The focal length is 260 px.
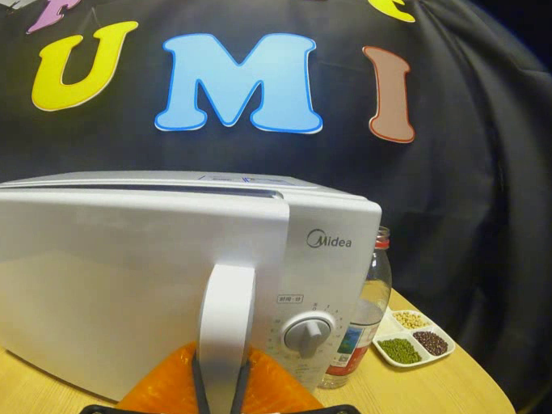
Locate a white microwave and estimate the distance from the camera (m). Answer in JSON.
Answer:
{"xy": [334, 264], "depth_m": 0.168}

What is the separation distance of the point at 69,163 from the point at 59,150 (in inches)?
2.03

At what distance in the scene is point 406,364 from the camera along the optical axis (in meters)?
0.27

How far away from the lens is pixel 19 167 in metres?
0.44

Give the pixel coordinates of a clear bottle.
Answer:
[369, 304]

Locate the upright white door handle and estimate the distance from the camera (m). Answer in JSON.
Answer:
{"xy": [225, 319], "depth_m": 0.101}

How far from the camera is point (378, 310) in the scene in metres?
0.22

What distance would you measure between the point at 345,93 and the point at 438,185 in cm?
32.8

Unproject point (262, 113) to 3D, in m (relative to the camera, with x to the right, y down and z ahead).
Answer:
(-0.020, -0.221, 0.517)

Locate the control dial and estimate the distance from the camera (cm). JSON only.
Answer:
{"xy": [307, 334], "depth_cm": 17.0}

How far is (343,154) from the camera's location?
1.812ft

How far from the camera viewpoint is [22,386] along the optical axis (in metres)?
0.12

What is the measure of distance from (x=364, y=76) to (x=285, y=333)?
62.2cm

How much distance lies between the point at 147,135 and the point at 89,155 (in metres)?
0.15

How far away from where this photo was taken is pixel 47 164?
1.500 feet

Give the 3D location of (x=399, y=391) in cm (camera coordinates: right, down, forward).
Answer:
(17.6, 24.7, 22.6)

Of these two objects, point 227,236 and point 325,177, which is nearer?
point 227,236

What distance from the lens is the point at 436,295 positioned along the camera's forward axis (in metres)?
0.59

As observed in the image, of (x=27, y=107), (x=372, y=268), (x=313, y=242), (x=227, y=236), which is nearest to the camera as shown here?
(x=227, y=236)

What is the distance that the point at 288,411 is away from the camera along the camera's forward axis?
0.220 ft

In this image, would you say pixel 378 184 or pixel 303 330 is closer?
pixel 303 330
